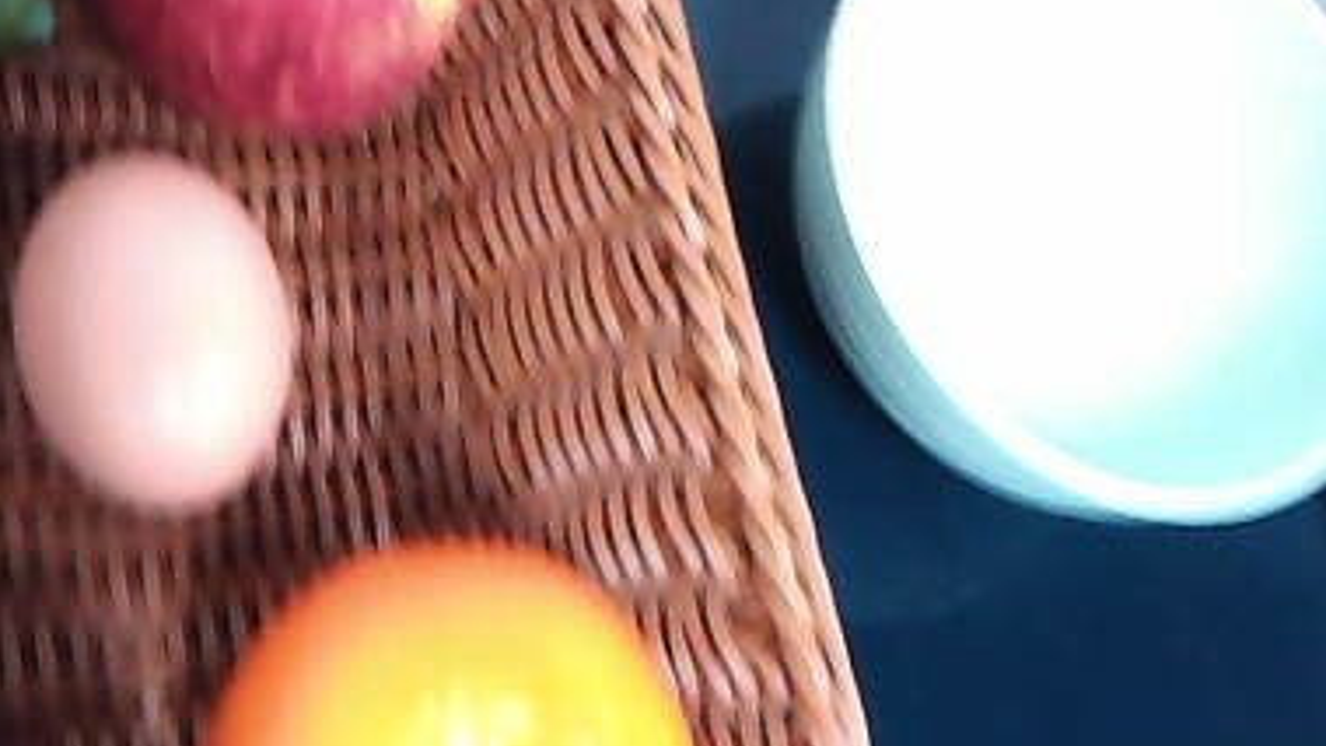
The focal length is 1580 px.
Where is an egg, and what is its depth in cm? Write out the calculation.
Pixel: (152, 316)
Edge pixels: (153, 159), (153, 506)
Span in pixels = 506 − 159 = 347 px
Actual span ≈ 5.7 cm
Depth = focal length × actual span / span in pixels = 1580 × 5.7 / 347 = 26.0 cm
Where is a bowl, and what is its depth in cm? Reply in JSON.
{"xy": [1110, 222], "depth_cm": 37.6}
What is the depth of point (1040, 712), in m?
0.349
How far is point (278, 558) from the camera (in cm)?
28.9
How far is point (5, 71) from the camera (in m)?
0.293
